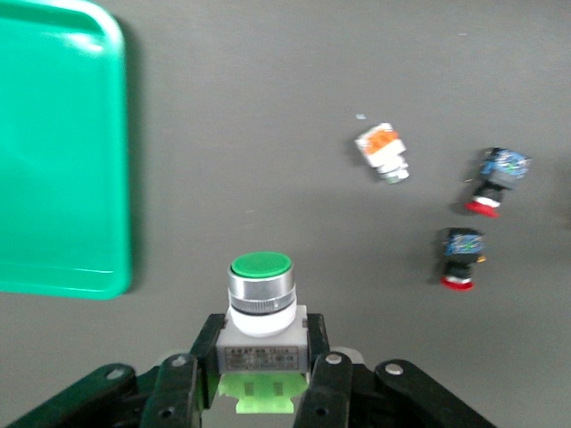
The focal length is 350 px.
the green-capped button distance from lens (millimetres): 138
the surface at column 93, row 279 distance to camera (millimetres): 436
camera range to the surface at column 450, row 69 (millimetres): 378
